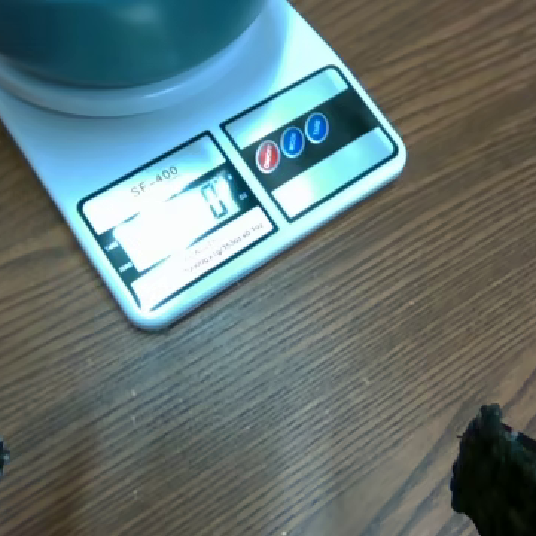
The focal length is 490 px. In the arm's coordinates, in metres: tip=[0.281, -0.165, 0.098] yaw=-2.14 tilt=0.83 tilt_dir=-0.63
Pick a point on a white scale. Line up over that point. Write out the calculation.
White scale: at (198, 166)
Going straight down, the gripper lands at: (219, 447)
Error right in the picture ≈ -0.012 m
Error up in the picture ≈ 0.116 m
Picture right, in the arm's axes = (cos(yaw), sin(yaw)) = (cos(-2.14), sin(-2.14)) = (-0.539, -0.842)
Picture up, in the arm's axes = (-sin(yaw), cos(yaw)) = (0.842, -0.539)
Move = error right · picture right + error up · picture up = -0.012 · (-0.539, -0.842) + 0.116 · (0.842, -0.539) = (0.104, -0.052) m
Goal = tip + move = (0.281, -0.165) + (0.104, -0.052) = (0.385, -0.217) m
Length of the move = √(0.104² + (-0.052)²) = 0.116 m
Already lined up (within 0.02 m)? 0.116 ≥ 0.02, so no
